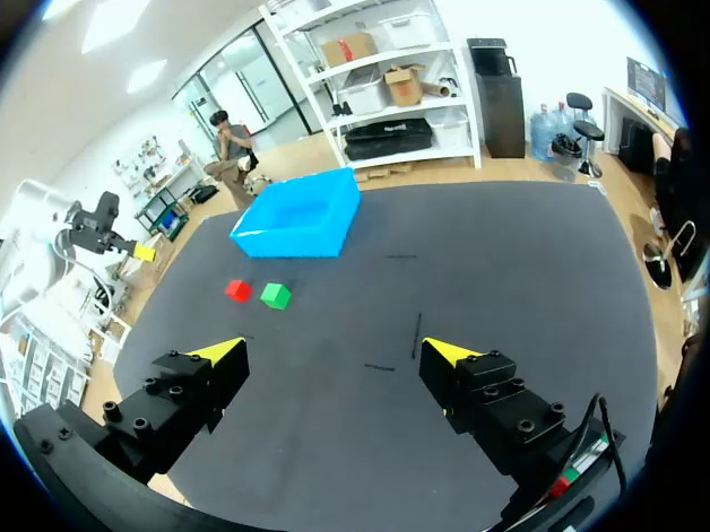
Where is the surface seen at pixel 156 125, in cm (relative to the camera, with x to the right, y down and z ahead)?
(-390.0, -278.4, 287.5)

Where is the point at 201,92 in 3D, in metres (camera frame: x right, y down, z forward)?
(-2.751, -3.187, 2.812)

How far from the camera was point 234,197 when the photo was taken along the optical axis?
216.9 cm

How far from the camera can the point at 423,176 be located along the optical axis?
167.0 centimetres

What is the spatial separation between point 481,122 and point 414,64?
0.762 metres

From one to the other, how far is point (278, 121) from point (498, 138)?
11.023 feet

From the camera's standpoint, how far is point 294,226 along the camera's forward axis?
0.494 m

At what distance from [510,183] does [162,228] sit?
180.10 inches

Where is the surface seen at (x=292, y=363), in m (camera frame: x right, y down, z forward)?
(-0.083, 0.131, 0.295)

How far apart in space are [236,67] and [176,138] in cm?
199.8

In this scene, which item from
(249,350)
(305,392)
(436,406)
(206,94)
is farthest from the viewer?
(206,94)

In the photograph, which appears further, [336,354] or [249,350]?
[249,350]

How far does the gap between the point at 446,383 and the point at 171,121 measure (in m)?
5.584

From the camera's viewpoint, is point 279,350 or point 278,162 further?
point 278,162

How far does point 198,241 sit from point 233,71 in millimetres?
3910

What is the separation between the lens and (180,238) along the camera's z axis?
286.5cm

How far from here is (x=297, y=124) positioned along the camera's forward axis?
330.7 centimetres

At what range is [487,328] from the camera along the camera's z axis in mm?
237

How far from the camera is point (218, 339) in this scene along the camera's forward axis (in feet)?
1.193

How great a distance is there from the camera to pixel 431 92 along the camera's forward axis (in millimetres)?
1319

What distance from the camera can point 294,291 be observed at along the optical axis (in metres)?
0.378

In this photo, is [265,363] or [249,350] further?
[249,350]

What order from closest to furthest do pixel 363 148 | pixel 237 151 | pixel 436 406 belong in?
pixel 436 406 < pixel 363 148 < pixel 237 151
